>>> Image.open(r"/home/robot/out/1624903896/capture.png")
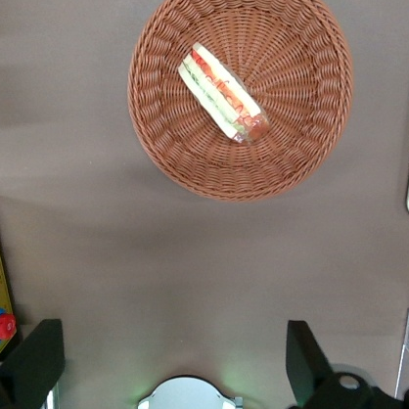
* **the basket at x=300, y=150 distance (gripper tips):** 428 millimetres
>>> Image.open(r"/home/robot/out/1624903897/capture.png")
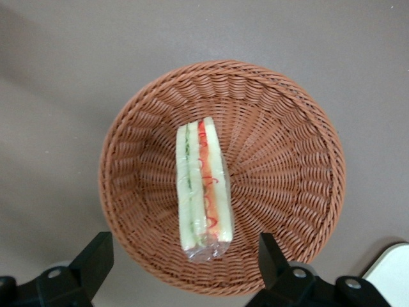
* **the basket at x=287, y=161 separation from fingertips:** 205 millimetres
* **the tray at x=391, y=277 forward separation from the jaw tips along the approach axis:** 179 millimetres
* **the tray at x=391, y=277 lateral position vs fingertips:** Right by 289 millimetres
